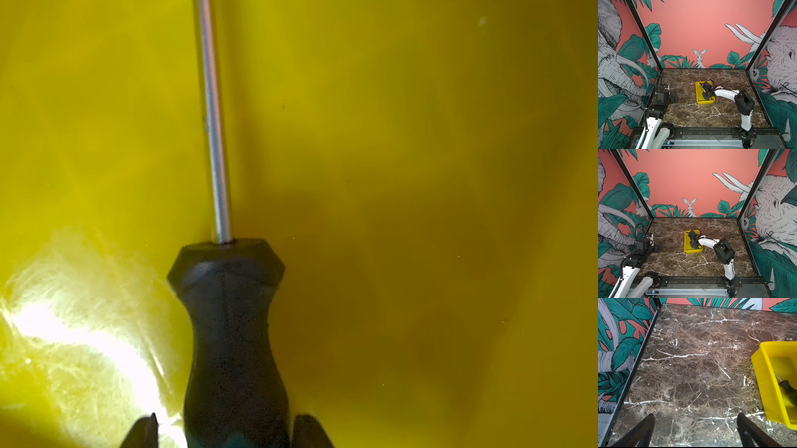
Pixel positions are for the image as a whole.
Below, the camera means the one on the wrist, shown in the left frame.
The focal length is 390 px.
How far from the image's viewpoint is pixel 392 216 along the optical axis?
0.381 feet

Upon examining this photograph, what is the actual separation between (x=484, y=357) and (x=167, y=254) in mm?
94

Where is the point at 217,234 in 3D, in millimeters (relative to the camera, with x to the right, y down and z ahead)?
(-21, 2, 97)

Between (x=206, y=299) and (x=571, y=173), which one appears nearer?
(x=206, y=299)

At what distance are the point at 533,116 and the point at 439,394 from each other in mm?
76

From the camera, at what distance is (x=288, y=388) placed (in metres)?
0.12

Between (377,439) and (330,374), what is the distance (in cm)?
2.3

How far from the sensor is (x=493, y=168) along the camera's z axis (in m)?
0.12

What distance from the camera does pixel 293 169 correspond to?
0.11 meters

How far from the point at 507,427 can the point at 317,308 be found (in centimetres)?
5.6

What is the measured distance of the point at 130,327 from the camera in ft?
0.36

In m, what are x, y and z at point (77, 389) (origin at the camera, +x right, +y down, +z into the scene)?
(-0.067, 0.047, 0.108)

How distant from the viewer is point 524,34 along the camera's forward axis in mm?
114

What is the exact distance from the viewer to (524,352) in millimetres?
121

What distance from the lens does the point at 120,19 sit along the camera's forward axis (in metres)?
0.10
